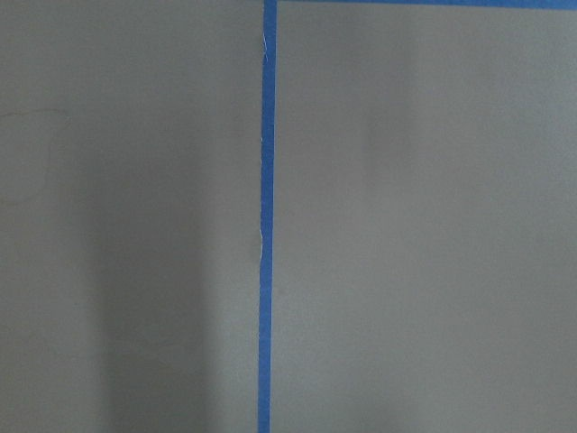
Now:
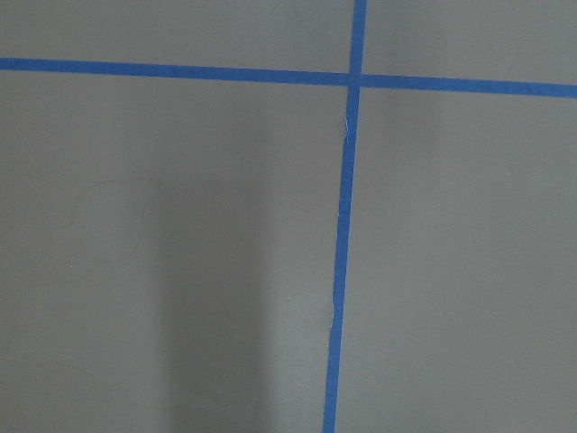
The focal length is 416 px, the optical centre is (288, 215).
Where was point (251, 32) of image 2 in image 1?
out of view
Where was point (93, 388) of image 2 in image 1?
[11, 341]
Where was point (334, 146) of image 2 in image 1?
[253, 66]
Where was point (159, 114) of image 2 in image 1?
[60, 37]
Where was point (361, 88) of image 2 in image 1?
[279, 2]
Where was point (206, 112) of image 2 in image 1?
[112, 33]
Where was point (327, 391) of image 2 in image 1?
[261, 325]
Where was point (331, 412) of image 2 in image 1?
[266, 346]
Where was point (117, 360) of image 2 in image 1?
[35, 309]
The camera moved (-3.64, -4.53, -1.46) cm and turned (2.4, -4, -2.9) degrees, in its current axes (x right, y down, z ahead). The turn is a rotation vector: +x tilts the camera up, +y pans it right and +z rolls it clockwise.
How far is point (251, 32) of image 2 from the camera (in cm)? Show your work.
In image 1: out of view, so can't triangulate
Depth by eye ≈ 33.6 cm
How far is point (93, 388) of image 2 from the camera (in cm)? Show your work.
In image 1: (11, 341)
Lens distortion: small
With the camera's turn undone = (11, 341) rotated by (-2.4, 4, 2.9) degrees = (42, 341)
Disparity in x = 42 - 93 = -51 px
Pixels from centre = 42 - 288 = -246 px
Depth = (focal length * move right - pixels from centre * move ahead) / disparity = (416 * (-3.64) - (-246) * (-1.46)) / (-51) = (-1514.24 - 359.16) / (-51) = -1873.4 / (-51) = 36.7 cm
